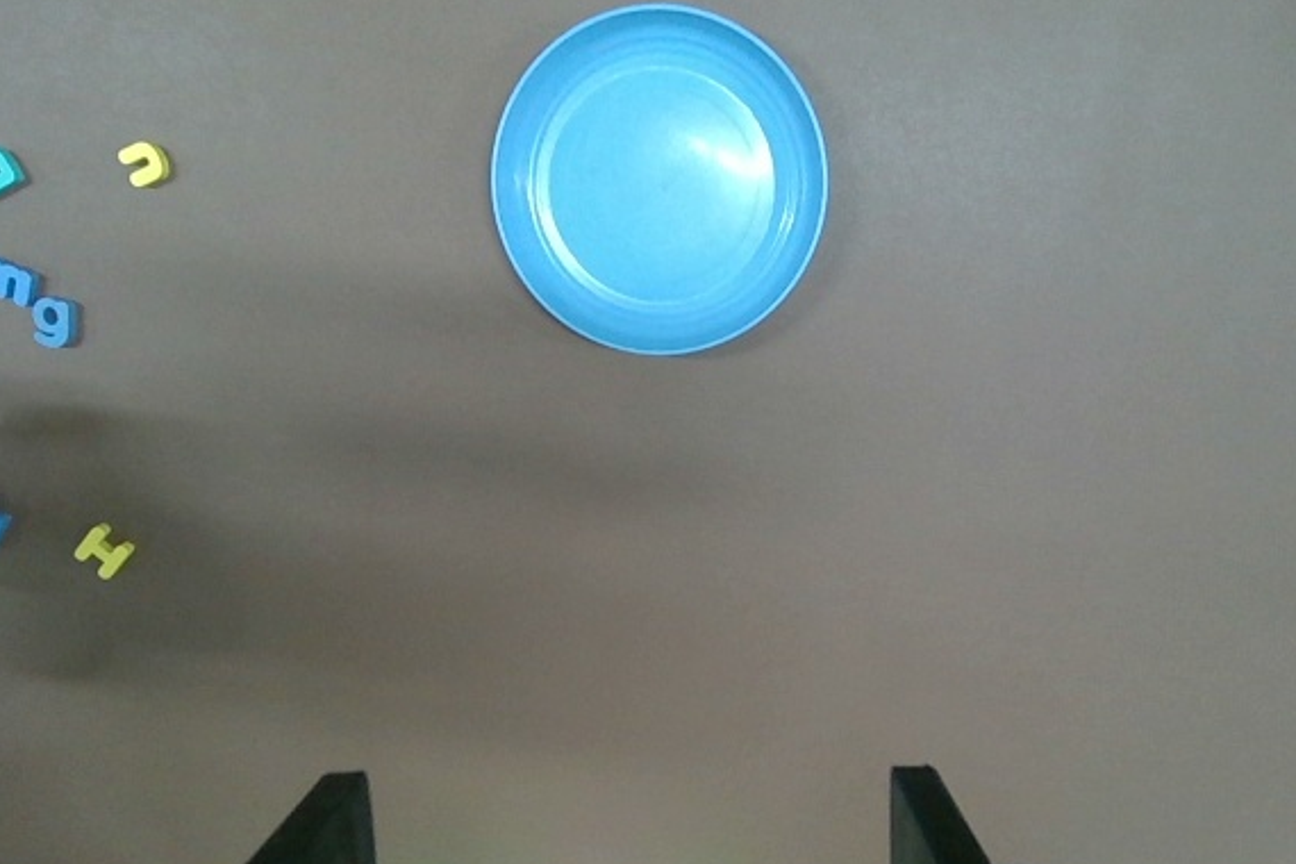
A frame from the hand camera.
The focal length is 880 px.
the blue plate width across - 7.7 in.
